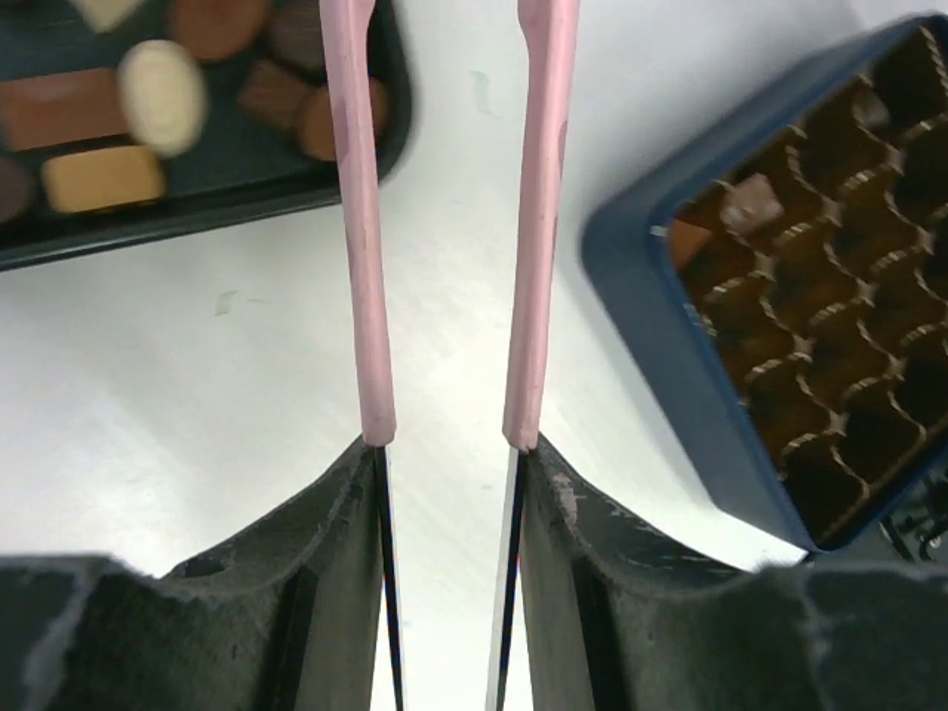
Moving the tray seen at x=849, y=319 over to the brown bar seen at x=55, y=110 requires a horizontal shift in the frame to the left.
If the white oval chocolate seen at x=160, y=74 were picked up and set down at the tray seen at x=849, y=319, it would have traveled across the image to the right.
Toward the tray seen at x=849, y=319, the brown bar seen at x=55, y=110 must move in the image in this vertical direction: down.
